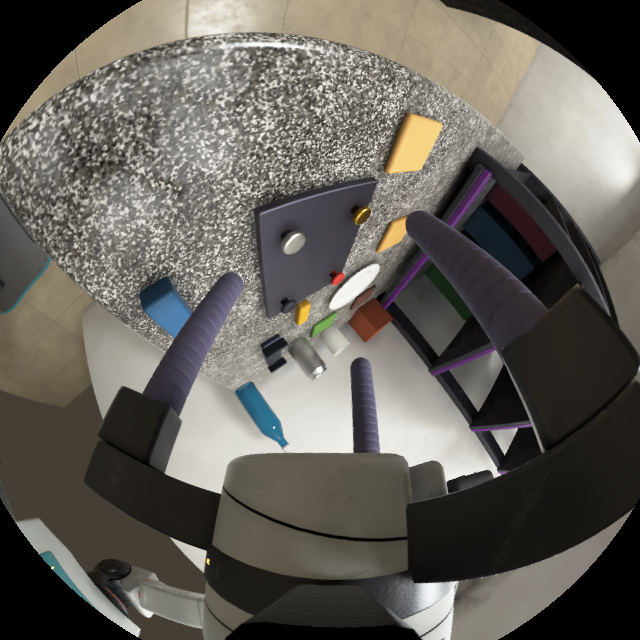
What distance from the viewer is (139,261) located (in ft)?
0.429

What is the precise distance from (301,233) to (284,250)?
0.077 ft

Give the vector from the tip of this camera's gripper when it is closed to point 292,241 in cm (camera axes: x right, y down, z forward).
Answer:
(-3.7, -5.9, 6.2)

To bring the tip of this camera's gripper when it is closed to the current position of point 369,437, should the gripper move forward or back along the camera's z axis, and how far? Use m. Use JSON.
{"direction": "back", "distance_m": 0.021}

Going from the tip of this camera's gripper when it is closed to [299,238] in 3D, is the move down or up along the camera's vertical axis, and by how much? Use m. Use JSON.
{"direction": "up", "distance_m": 0.064}

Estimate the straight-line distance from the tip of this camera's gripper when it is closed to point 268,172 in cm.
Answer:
11.8

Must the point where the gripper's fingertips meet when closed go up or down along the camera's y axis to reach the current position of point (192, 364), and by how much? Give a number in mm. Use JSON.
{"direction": "down", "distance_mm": 34}

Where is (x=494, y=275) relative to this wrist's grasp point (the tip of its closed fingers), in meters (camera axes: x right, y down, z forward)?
(0.034, 0.005, -0.097)

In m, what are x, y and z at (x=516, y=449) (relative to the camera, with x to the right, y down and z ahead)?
(0.982, 0.647, 0.649)

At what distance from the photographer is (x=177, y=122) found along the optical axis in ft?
0.234

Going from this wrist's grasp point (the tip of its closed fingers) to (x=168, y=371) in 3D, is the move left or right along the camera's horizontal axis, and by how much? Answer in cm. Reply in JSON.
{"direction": "left", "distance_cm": 6.6}

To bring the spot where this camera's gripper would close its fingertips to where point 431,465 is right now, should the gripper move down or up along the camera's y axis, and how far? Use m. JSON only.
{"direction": "down", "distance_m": 0.056}

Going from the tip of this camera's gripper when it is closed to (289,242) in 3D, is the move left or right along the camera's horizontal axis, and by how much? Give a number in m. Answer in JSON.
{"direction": "left", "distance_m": 0.039}

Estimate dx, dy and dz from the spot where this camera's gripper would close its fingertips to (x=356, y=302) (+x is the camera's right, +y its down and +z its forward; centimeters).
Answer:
(10.7, -4.0, 55.8)

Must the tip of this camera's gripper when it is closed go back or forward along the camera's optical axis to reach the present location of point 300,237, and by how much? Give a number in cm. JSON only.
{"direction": "forward", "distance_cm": 6.5}

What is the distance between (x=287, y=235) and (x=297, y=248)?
22 millimetres

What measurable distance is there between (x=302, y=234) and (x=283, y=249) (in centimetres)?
2.4

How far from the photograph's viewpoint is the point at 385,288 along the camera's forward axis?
0.906 metres

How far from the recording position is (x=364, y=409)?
13.4 cm

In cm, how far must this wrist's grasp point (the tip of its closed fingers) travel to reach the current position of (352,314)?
76.0
